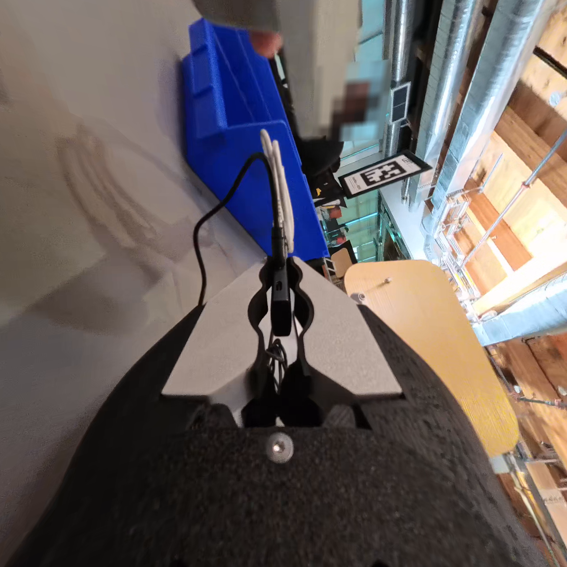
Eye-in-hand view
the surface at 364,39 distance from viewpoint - 407.3 cm
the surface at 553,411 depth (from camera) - 368.1 cm
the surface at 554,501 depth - 350.9 cm
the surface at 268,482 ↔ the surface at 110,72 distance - 25.1 cm
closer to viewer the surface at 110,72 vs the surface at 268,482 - the surface at 268,482
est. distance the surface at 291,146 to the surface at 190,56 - 16.0 cm
